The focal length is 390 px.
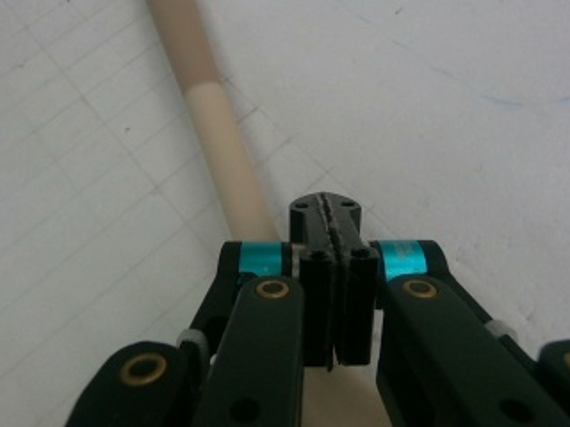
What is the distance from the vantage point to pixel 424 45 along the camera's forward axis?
5.96 inches

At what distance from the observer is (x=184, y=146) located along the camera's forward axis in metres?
0.145

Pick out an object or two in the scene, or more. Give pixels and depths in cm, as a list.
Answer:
- handle [216, 134]: 13.8 cm

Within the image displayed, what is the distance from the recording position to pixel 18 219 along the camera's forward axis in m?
0.142

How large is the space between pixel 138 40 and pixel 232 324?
15.5cm

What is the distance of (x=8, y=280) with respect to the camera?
0.436 ft

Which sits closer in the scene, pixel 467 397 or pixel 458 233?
pixel 467 397

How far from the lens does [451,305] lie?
2.55 inches

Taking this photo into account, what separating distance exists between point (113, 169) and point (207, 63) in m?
0.056

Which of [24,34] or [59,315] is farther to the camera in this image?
[24,34]

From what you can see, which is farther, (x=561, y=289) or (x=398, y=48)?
(x=398, y=48)

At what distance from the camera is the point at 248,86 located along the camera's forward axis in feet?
0.502

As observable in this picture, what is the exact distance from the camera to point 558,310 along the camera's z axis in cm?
11.1

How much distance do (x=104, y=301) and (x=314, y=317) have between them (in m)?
0.083

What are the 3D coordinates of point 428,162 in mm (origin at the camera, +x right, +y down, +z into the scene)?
(49, -17, 132)

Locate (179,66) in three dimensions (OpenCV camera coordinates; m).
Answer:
(-0.042, -0.058, 0.152)

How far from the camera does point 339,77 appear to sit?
15.0 centimetres
